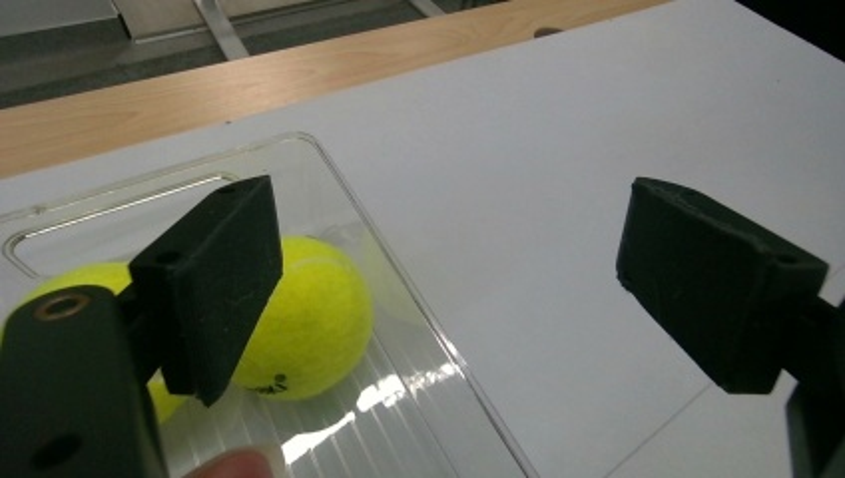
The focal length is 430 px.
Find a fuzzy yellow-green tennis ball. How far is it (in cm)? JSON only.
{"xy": [305, 347], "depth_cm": 15.3}
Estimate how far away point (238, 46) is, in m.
1.424
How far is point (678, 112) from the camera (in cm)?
37.1
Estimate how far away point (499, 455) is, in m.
0.193
